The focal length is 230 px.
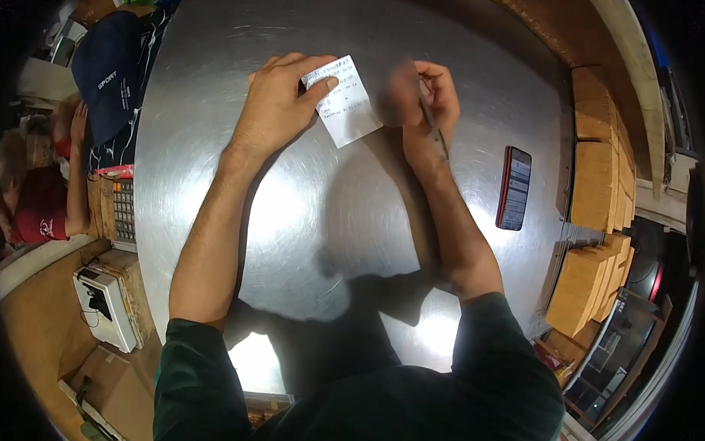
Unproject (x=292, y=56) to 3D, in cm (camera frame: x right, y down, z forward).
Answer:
(-7.1, -19.9, 22.7)

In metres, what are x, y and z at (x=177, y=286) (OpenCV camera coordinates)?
(-0.206, 0.078, 0.210)

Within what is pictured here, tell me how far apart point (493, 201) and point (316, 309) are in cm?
36.1

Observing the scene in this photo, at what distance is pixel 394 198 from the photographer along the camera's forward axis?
332mm

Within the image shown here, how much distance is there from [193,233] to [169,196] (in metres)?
0.095

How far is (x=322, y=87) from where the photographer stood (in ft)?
0.816

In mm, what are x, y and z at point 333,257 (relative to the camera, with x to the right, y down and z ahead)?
(-27, 52, 330)

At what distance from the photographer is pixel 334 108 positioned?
0.281 meters

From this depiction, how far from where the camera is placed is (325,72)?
0.833ft

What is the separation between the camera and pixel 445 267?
1.142 feet

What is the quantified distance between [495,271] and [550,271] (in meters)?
0.377

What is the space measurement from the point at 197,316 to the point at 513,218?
1.770 feet

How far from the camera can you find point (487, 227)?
0.391m

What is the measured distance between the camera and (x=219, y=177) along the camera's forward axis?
0.214 metres

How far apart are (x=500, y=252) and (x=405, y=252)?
0.752 feet

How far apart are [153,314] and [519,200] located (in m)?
0.704

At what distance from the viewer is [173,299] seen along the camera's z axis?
0.210 meters

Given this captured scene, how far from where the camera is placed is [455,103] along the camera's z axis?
24.2 cm
